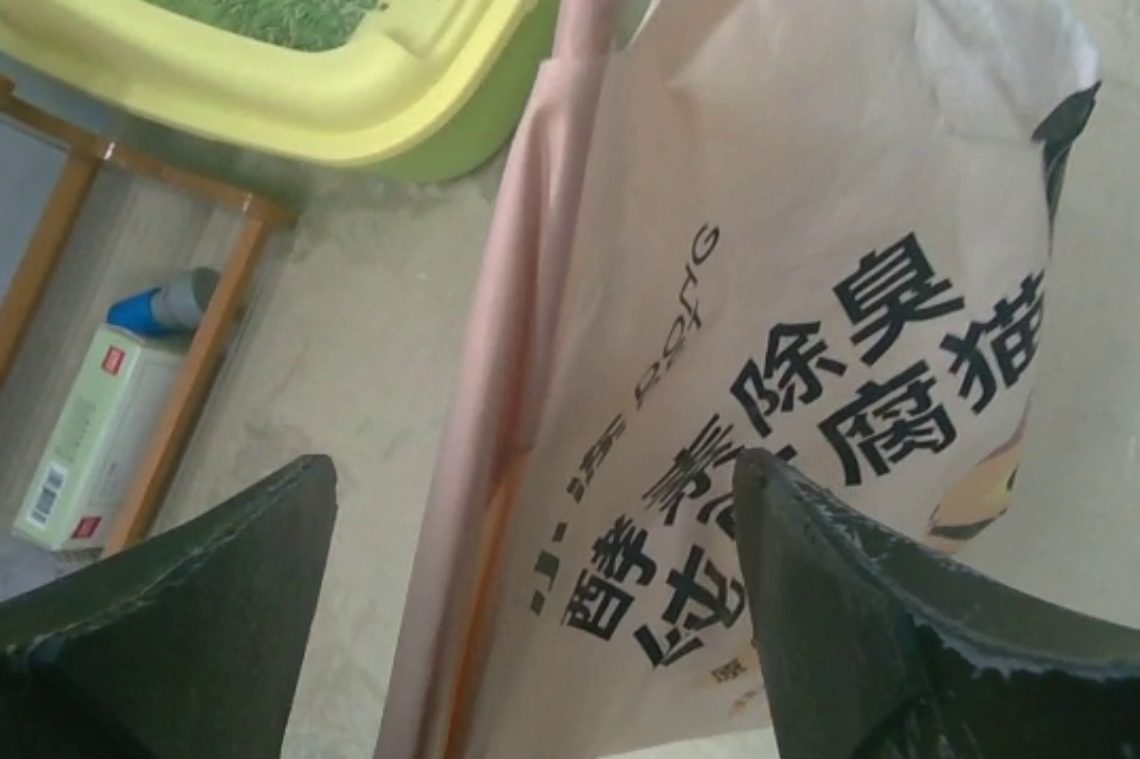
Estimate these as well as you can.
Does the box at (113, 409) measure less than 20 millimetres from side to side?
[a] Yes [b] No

b

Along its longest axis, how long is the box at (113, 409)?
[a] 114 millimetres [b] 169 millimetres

a

